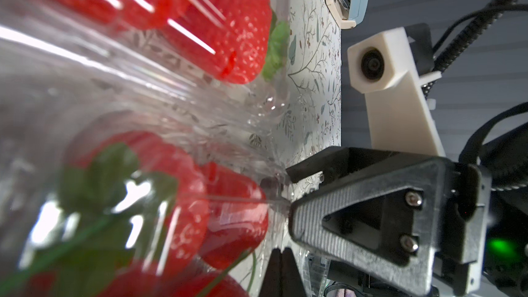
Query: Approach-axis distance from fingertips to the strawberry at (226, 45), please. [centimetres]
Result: Counting only the direction the gripper points, the strawberry at (226, 45) is ahead of the jaw tips by 2.7 cm.
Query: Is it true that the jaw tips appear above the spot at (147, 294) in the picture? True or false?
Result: True.
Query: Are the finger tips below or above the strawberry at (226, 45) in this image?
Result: The finger tips appear below the strawberry at (226, 45) in the image.
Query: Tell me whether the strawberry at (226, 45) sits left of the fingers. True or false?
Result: true
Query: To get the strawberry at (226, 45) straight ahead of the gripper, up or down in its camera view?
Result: In the wrist camera image, pointing straight at the strawberry at (226, 45) requires the gripper to move up.
